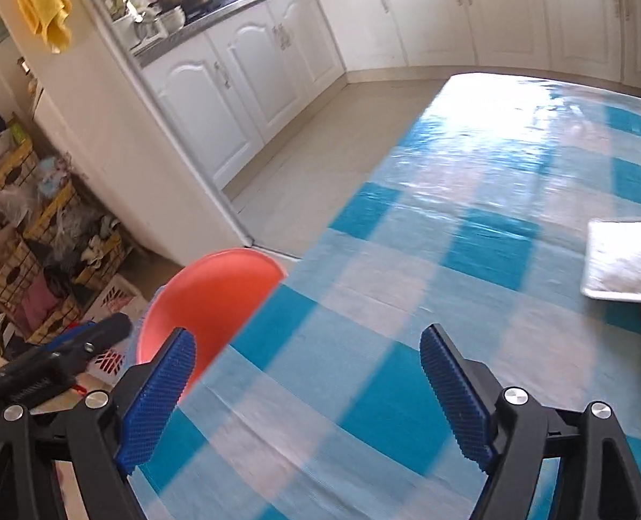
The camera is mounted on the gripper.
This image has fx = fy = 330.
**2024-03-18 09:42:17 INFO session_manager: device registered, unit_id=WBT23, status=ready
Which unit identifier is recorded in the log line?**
The recorded unit identifier is WBT23.

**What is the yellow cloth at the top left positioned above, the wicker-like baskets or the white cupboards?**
The wicker-like baskets.

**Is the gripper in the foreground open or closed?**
The gripper is open.

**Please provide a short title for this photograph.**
Robotic Gripper in a Household Kitchen

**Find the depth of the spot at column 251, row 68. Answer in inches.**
roughly 51.2 in

